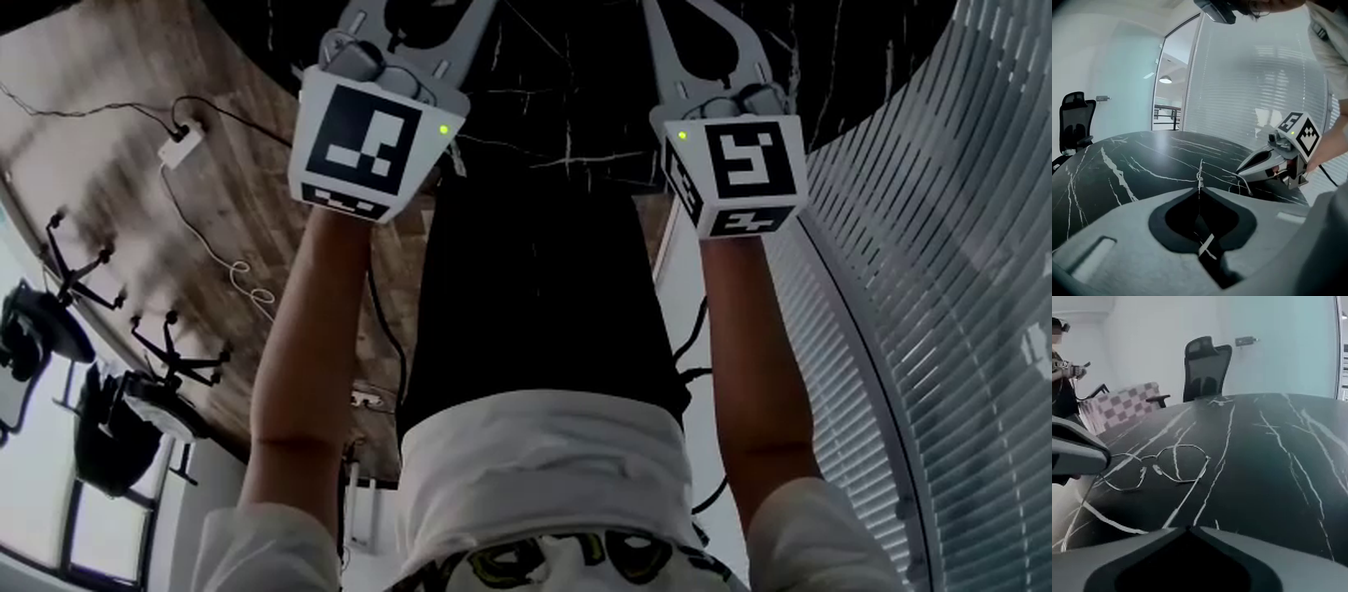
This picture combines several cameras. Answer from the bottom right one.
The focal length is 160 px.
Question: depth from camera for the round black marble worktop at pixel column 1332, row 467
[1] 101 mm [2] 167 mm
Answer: [2] 167 mm

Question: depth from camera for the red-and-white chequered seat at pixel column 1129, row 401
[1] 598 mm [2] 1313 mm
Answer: [2] 1313 mm

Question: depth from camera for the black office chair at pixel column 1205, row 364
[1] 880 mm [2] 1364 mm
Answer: [2] 1364 mm

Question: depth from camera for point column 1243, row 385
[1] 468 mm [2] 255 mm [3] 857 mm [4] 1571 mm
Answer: [4] 1571 mm

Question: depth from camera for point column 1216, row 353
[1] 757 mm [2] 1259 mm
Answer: [2] 1259 mm

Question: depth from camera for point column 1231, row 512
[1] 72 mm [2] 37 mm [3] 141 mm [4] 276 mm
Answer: [3] 141 mm

